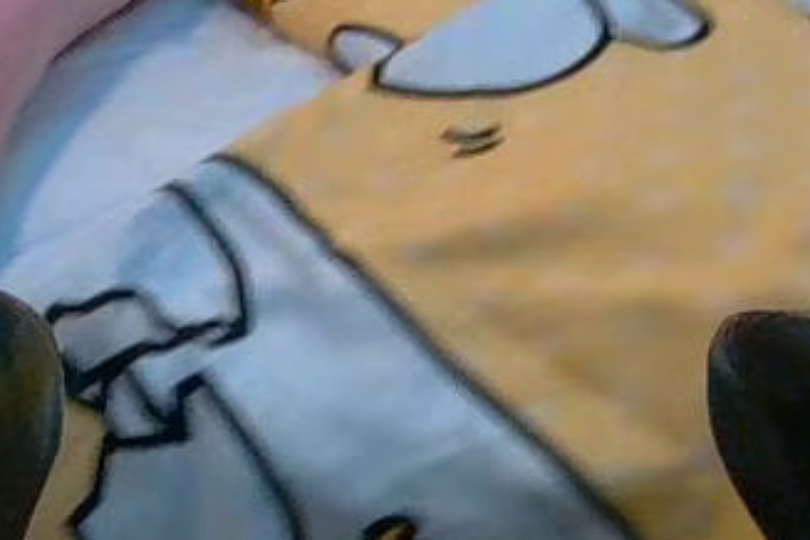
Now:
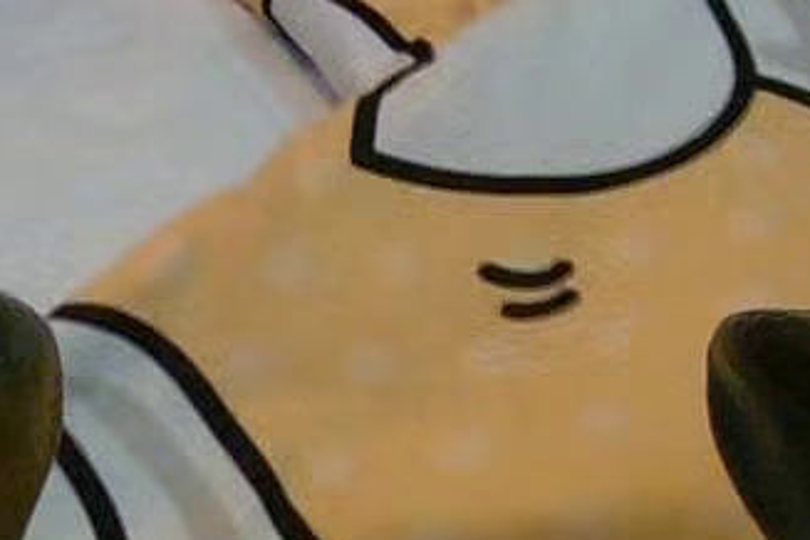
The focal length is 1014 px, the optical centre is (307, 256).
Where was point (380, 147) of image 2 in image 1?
[386, 82]
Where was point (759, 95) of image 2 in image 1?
[613, 43]
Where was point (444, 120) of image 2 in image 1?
[423, 64]
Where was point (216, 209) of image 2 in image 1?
[294, 117]
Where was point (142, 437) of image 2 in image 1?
[253, 218]
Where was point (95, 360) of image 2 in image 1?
[229, 180]
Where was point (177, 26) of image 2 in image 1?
[275, 69]
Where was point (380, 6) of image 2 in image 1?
[399, 35]
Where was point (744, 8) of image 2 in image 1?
[612, 4]
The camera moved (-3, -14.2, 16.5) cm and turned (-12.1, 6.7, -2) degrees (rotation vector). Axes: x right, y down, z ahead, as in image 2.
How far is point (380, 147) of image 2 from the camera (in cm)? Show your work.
In image 1: (386, 82)
Lens distortion: small
Corrected for the turn = (386, 82) rotated by (12.1, -6.7, 2) degrees = (278, -149)
Shift in y = -149 - 147 = -296 px
Pixels from centre = -149 - 256 = -405 px
Depth = (focal length * move down - pixels from centre * move ahead) / shift = (1014 * (-14.2) - (-405) * 16.5) / (-296) = (-14398.8 - (-6682.5)) / (-296) = -7716.3 / (-296) = 26.1 cm
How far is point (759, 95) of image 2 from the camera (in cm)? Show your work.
In image 1: (613, 43)
Lens distortion: small
Corrected for the turn = (613, 43) rotated by (12.1, -6.7, 2) degrees = (515, -175)
Shift in y = -175 - 95 = -270 px
Pixels from centre = -175 - 256 = -431 px
Depth = (focal length * move down - pixels from centre * move ahead) / shift = (1014 * (-14.2) - (-431) * 16.5) / (-270) = (-14398.8 - (-7111.5)) / (-270) = -7287.3 / (-270) = 27.0 cm
